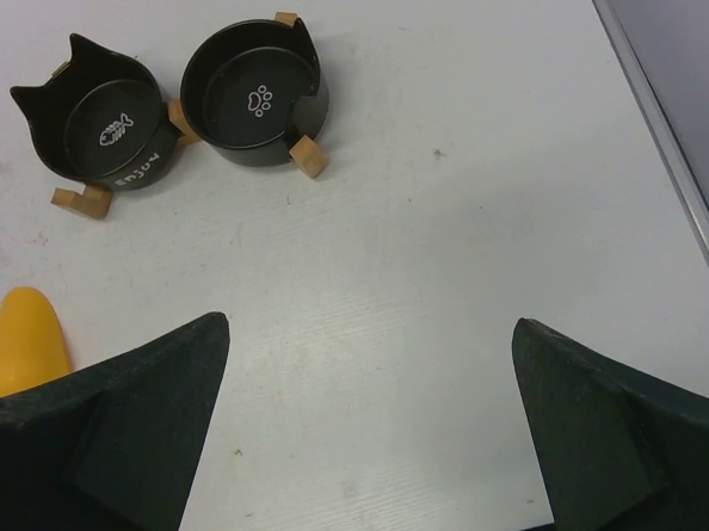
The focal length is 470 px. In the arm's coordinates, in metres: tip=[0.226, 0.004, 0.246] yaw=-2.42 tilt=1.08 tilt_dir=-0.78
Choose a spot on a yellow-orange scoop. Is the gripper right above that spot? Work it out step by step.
Yellow-orange scoop: pixel (32, 349)
Where the gripper would land: (413, 349)
Gap right in the image: about -0.329 m
Gap up in the image: about -0.002 m
Image right, in the arm's axes = (cos(yaw), sin(yaw)) = (cos(-2.42), sin(-2.42)) = (-0.751, -0.661)
Image up, in the arm's axes = (-sin(yaw), cos(yaw)) = (0.661, -0.751)
Move = gap right * image right + gap up * image up = -0.329 * (-0.751, -0.661) + (-0.002) * (0.661, -0.751) = (0.246, 0.219) m
New position = tip + move = (0.226, 0.004) + (0.246, 0.219) = (0.472, 0.223) m
Distance to move = sqrt(0.246^2 + 0.219^2) = 0.329 m
Lined up (within 0.02 m)? 0.329 >= 0.02, so no
